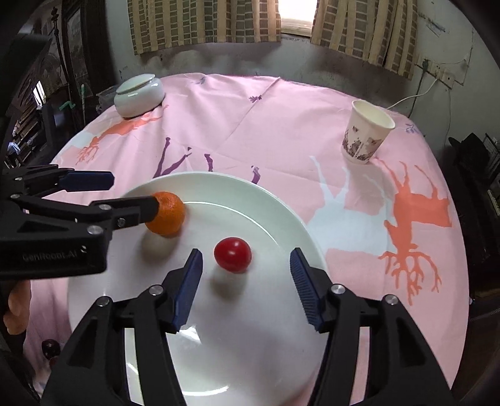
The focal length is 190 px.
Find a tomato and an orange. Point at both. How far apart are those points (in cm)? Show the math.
Tomato: pixel (233, 254), depth ≈ 15.2 cm
Orange: pixel (167, 217), depth ≈ 16.8 cm
Gap in the image plane ≈ 6.9 cm
Depth gap = 16.8 − 15.2 = 1.6 cm
Straight-line distance = √(gap in the image plane² + depth gap²) = √(6.9² + 1.6²) = 7.1 cm
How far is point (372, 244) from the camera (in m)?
0.176
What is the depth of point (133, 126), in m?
0.337
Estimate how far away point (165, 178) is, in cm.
19.9
